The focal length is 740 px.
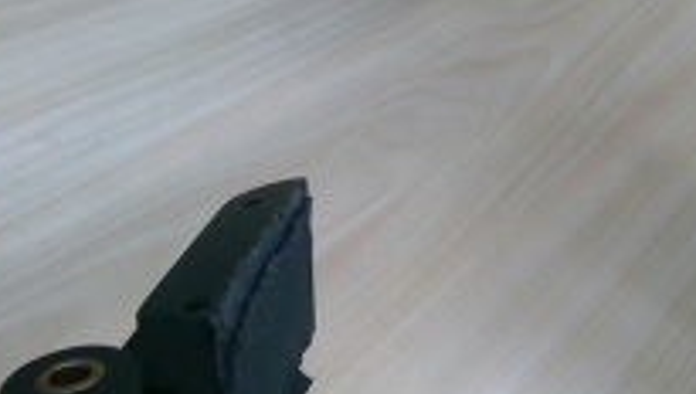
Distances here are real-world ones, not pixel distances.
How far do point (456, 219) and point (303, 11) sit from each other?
107 millimetres

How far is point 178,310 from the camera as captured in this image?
0.234 ft

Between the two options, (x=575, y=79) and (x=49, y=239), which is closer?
(x=49, y=239)

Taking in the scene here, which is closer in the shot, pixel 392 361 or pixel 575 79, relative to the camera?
pixel 392 361

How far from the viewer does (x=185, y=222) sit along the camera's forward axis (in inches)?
10.22

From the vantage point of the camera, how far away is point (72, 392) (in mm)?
67

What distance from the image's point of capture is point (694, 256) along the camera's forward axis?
0.347 metres

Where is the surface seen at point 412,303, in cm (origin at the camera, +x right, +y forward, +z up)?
(2.5, 28.0, -4.0)

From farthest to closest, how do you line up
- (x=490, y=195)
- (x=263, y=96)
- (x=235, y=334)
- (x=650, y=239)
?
(x=650, y=239)
(x=490, y=195)
(x=263, y=96)
(x=235, y=334)

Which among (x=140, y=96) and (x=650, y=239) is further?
(x=650, y=239)

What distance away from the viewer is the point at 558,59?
0.360 m

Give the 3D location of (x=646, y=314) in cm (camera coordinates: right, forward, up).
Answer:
(13.6, 32.2, -5.4)

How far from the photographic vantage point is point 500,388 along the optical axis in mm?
280

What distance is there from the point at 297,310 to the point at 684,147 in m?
0.340

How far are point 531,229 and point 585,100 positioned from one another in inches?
3.37

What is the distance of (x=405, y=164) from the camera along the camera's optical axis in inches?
11.87

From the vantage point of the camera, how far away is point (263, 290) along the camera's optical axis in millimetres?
80

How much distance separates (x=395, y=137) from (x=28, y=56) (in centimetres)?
13.4

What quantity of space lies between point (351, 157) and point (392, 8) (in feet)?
0.263

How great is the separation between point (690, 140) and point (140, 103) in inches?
10.98

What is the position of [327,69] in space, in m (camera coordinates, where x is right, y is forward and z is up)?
(-0.007, 0.304, 0.052)

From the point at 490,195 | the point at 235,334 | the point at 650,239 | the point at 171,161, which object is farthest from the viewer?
the point at 650,239

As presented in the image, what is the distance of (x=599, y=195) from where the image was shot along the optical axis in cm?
33.7
